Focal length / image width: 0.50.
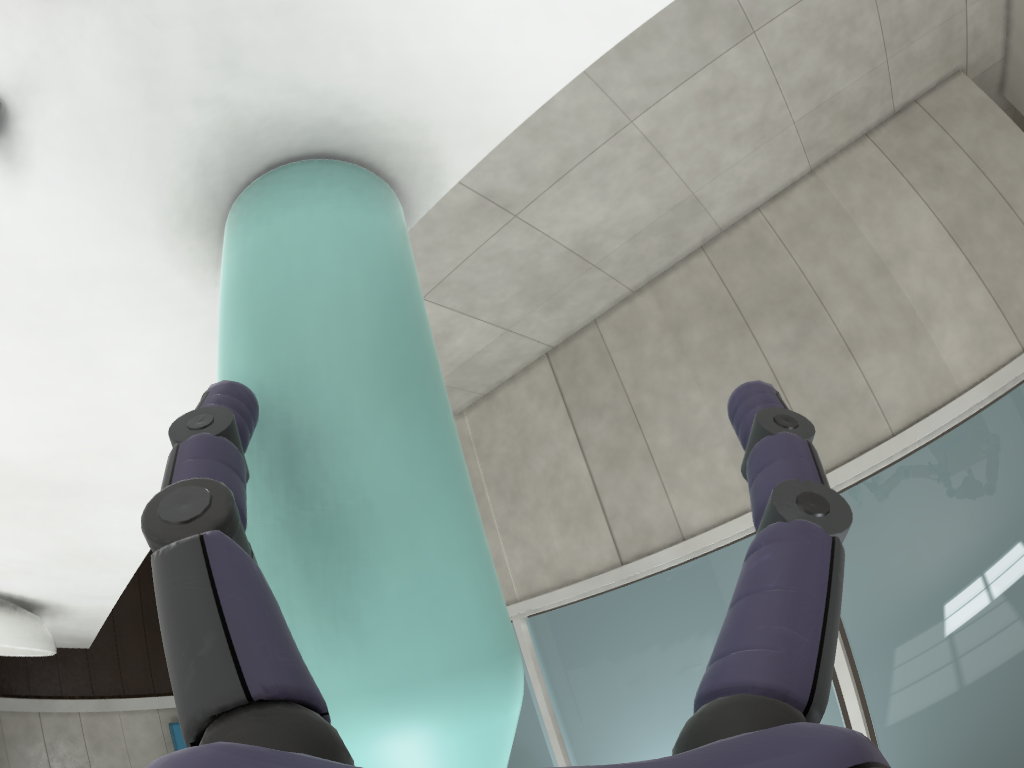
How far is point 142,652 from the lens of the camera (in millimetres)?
2461

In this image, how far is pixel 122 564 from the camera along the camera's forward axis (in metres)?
0.67

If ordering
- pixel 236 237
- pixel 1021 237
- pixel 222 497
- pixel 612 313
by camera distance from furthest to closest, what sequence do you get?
pixel 612 313
pixel 1021 237
pixel 236 237
pixel 222 497

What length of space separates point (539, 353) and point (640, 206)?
89.7cm

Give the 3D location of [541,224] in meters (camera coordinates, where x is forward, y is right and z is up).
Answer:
(1.582, 0.093, 0.505)

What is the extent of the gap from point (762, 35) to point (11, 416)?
5.464 feet

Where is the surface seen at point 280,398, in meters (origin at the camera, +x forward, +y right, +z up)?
(0.153, -0.074, -0.005)

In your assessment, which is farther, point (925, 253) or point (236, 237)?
point (925, 253)

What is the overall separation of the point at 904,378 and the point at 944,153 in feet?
2.86

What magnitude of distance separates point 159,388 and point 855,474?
5.794ft

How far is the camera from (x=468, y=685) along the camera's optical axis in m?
0.13

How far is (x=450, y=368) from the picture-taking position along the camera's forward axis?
2.22m

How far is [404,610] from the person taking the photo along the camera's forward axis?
0.425ft

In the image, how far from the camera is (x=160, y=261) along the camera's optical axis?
0.23m

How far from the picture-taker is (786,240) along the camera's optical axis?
5.525 feet

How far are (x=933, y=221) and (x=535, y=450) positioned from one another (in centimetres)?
188.0

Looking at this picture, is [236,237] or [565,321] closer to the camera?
[236,237]

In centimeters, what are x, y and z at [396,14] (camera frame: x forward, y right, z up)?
(16.4, -4.6, 14.6)

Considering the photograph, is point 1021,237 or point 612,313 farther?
point 612,313

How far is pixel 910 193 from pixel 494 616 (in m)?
2.02

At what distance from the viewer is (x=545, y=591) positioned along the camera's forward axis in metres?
2.12

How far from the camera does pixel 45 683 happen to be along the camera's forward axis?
1832mm

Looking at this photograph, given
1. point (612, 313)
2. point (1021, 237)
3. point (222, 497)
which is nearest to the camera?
point (222, 497)
